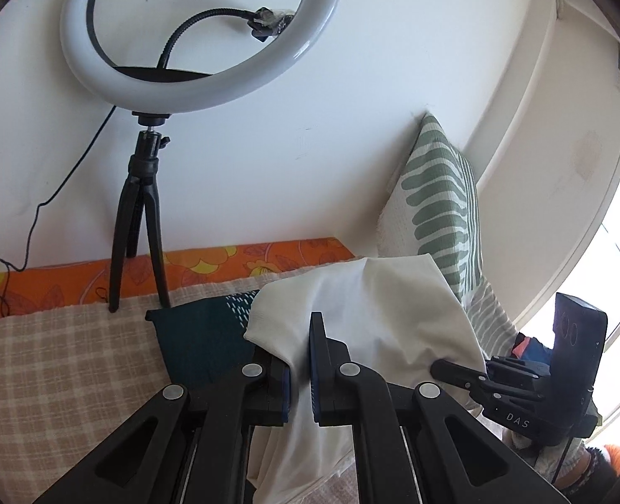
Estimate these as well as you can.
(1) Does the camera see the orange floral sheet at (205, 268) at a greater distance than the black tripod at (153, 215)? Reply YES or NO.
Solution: YES
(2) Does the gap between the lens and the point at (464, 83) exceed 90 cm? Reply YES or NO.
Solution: NO
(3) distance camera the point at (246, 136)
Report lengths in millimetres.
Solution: 322 mm
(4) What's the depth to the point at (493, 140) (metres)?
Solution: 0.797 m
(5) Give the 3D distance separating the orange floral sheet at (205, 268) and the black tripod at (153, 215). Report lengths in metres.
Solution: 0.167 m
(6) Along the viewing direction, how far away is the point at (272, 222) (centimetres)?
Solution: 48.1 cm
